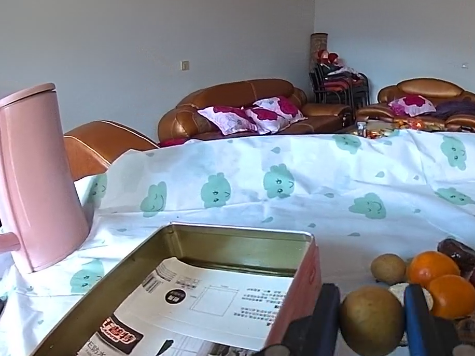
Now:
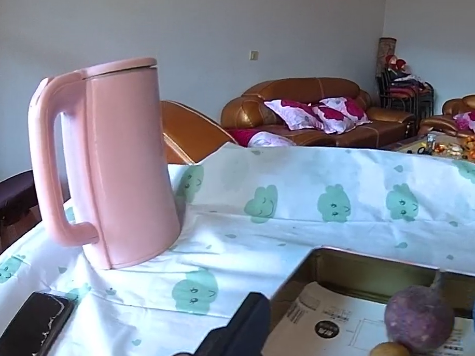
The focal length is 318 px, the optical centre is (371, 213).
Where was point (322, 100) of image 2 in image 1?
[255, 102]
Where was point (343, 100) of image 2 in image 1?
[276, 100]
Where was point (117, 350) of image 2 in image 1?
[26, 329]
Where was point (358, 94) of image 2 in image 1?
[292, 92]
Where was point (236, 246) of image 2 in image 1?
[122, 237]
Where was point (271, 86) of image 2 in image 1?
[203, 94]
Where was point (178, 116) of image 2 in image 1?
[109, 134]
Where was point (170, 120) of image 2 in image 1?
[101, 139]
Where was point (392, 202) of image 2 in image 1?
[268, 182]
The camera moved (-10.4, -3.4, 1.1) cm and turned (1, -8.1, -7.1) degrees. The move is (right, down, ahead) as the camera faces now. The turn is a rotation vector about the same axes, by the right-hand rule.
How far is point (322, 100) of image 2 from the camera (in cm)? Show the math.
Same point in image 1: (255, 102)
Lens distortion: too large to triangulate
Estimated depth ≈ 307.6 cm
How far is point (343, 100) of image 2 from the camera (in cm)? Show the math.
Same point in image 1: (276, 100)
Lens distortion: too large to triangulate
Estimated depth ≈ 317.7 cm
